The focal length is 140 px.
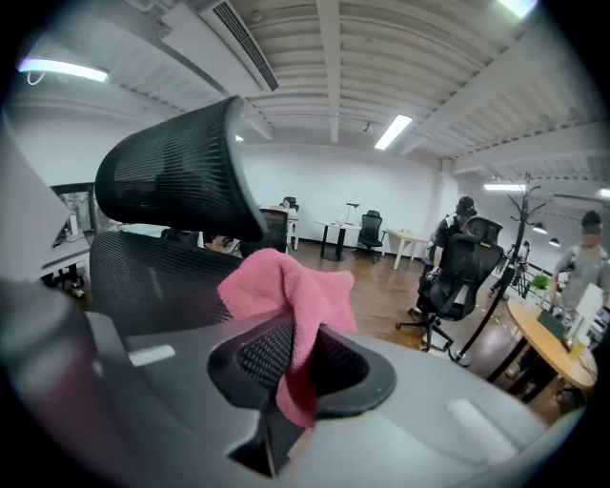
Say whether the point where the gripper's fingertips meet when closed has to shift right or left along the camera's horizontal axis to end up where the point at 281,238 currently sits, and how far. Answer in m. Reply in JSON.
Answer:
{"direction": "left", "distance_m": 0.251}

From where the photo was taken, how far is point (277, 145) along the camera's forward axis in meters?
3.420

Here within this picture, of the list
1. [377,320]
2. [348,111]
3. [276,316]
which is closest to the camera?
[276,316]

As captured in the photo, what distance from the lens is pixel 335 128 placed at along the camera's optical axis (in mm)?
2467

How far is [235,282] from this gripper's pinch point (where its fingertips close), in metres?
0.054

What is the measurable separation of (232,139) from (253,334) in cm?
12.2

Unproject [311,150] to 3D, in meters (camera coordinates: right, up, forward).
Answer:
(0.131, 2.316, 3.308)

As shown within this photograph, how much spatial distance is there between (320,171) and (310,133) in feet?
3.403

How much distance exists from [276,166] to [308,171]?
0.870 metres

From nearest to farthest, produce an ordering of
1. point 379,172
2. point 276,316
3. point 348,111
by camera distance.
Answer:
point 276,316 → point 348,111 → point 379,172

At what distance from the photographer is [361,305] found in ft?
5.399

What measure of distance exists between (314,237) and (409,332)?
2.908 metres

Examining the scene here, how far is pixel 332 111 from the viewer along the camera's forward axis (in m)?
1.933

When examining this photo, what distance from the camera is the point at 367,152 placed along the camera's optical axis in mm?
3076

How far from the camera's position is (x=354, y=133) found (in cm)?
300.1

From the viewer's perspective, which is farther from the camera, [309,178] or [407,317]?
[309,178]

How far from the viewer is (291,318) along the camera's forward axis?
87mm

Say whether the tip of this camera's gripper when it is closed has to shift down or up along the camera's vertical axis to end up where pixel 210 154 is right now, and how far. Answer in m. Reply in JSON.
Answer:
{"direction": "up", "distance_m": 0.121}

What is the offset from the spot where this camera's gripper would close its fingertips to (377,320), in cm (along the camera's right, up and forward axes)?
(81.1, -84.1, 128.6)

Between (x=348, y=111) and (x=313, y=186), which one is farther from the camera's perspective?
(x=313, y=186)

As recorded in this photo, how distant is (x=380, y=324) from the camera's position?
1.332m

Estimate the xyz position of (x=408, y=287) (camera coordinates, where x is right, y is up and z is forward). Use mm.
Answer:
(1756, -797, 2103)

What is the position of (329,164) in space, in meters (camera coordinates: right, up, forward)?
(0.579, 1.907, 3.310)

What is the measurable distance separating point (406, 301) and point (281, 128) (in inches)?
183.41

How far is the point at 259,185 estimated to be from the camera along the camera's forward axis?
12.209ft

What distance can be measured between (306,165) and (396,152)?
2.317 m

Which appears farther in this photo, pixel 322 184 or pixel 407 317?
pixel 322 184
